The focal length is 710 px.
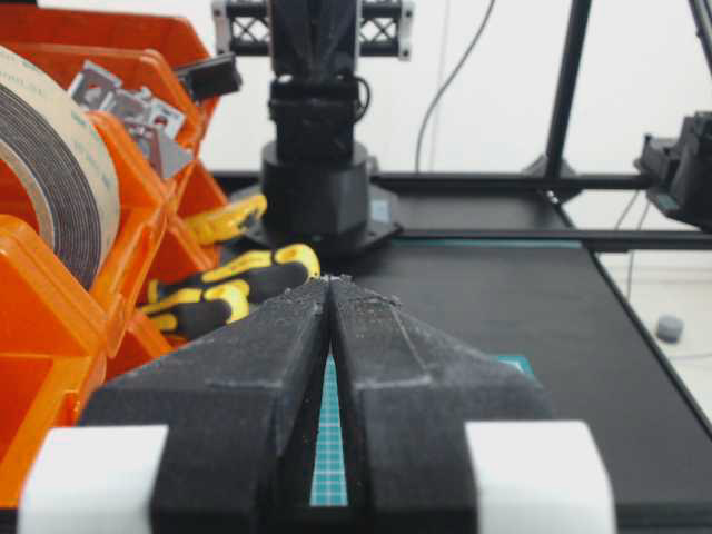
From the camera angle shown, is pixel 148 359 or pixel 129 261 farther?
pixel 148 359

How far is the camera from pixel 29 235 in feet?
0.683

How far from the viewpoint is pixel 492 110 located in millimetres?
2305

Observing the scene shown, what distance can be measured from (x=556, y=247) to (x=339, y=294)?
760 mm

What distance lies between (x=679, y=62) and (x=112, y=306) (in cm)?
236.2

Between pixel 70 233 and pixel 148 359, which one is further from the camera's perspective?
pixel 148 359

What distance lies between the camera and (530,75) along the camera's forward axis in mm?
2255

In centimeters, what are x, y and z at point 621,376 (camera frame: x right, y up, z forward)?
(25.1, -10.2, 63.7)

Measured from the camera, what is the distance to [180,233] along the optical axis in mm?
442

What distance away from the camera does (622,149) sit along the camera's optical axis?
7.725ft

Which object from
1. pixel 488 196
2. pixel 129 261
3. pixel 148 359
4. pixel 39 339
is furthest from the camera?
pixel 488 196

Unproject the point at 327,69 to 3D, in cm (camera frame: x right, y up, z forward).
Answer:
(-1.5, 19.7, 71.8)

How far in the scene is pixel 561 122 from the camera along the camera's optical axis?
3.397ft

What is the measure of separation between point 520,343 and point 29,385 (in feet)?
1.748

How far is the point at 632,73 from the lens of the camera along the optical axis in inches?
87.12

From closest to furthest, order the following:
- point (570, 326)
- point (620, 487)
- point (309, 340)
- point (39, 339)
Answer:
point (309, 340)
point (39, 339)
point (620, 487)
point (570, 326)

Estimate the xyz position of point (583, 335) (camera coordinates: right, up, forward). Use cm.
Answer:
(23.6, -7.1, 69.5)

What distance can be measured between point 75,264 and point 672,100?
2398 mm

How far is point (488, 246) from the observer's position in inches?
33.71

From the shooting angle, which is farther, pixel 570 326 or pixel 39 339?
pixel 570 326

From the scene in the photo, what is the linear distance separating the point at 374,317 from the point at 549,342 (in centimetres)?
59.3

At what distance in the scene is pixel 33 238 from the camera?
20.9 cm

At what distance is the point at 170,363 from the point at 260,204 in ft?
1.332
